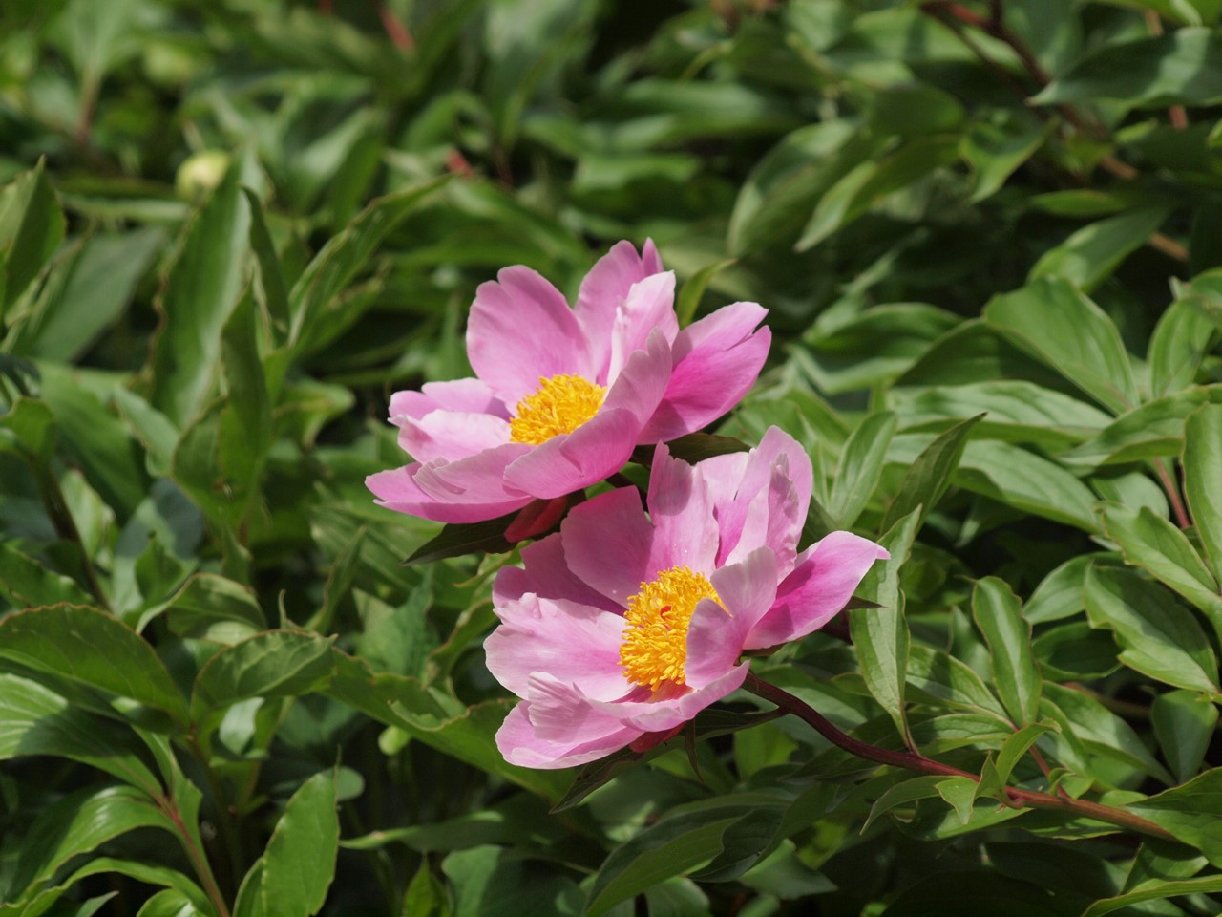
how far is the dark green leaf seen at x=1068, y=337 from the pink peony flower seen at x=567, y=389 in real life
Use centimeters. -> It comes to 17.4 centimeters.
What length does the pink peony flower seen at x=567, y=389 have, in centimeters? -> Roughly 10.0 centimeters.
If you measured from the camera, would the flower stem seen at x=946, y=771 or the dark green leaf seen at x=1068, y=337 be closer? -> The flower stem is closer to the camera.
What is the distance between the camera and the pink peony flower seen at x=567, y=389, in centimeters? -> Close to 45.9 centimeters.
